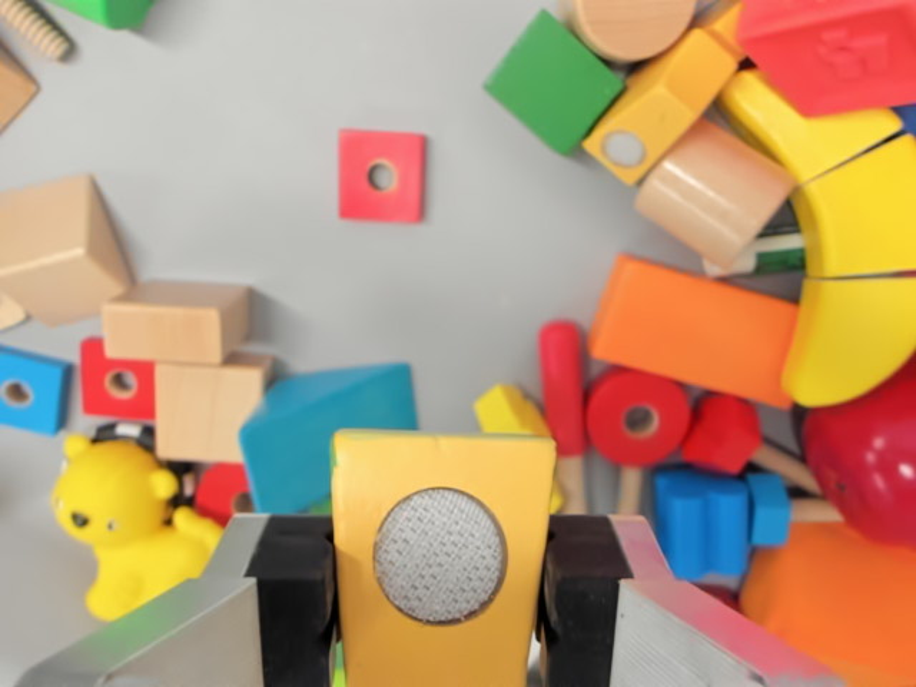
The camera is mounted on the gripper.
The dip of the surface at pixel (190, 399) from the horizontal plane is 1 deg.
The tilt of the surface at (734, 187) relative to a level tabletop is 22 deg.
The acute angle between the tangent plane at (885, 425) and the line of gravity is 41 deg.
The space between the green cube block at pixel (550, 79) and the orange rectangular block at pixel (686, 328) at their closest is 5 cm.
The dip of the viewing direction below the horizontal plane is 74 deg.
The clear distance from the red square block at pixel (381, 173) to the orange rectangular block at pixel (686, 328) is 8 cm.
